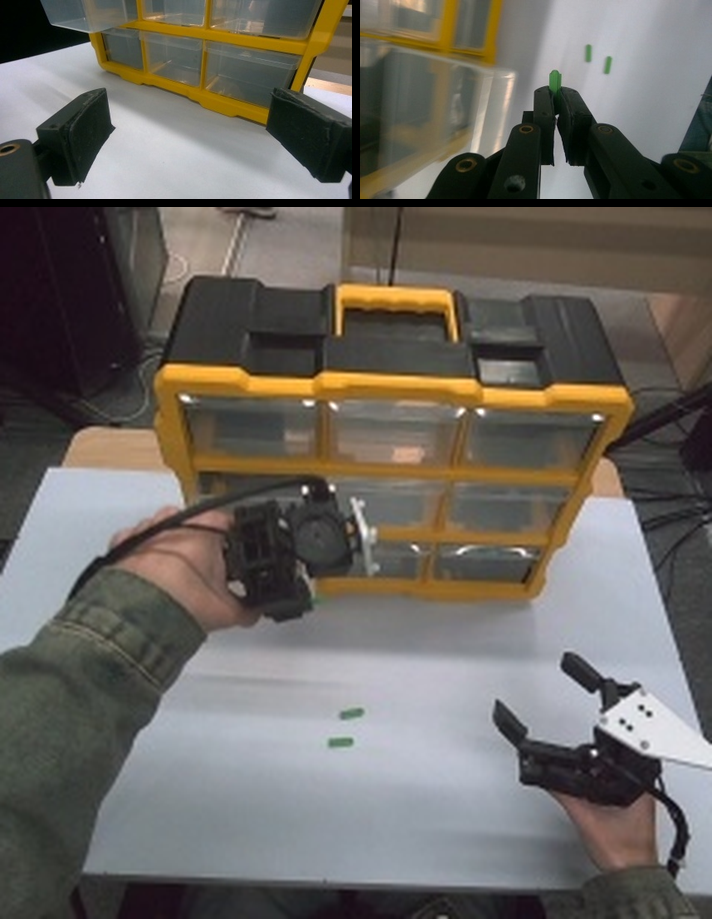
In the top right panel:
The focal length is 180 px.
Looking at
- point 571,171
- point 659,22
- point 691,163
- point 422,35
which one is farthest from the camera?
point 571,171

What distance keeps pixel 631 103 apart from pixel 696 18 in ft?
0.450

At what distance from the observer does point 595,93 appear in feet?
0.932

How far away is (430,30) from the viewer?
187 millimetres

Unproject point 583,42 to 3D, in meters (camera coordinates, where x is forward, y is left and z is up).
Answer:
(0.277, -0.072, 0.088)

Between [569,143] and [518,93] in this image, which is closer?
[569,143]

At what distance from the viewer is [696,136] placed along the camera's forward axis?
262 millimetres

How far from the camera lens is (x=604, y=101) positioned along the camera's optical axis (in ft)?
0.928

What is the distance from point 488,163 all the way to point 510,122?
0.263 m

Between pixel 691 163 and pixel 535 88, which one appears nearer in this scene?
pixel 691 163

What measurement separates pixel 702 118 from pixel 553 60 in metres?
0.231

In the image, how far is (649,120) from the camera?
272 mm

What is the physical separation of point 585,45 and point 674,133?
0.187 meters

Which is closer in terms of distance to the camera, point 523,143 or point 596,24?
point 523,143

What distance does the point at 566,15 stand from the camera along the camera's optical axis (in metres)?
0.277

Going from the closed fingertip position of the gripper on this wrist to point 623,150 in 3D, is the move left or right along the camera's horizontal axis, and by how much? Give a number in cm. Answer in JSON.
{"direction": "right", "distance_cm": 2.0}

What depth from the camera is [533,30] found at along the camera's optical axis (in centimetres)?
29.2

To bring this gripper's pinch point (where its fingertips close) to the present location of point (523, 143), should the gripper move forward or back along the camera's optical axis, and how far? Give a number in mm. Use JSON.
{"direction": "back", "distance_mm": 47}

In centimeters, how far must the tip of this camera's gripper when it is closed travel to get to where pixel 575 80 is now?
18.7

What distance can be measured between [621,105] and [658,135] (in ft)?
0.237

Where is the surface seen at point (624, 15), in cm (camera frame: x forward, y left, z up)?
(25.9, -12.8, 12.1)

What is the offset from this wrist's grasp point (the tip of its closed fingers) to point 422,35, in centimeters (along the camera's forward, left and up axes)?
(7.3, 12.7, 6.8)

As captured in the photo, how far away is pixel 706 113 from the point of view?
9.97 inches

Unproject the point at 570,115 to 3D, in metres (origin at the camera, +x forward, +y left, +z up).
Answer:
(0.083, -0.016, -0.007)

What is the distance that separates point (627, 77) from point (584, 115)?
22.6 cm

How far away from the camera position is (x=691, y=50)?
0.246 meters

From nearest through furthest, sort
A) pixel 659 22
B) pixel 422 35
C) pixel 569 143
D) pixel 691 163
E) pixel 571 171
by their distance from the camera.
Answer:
pixel 691 163 < pixel 569 143 < pixel 422 35 < pixel 659 22 < pixel 571 171
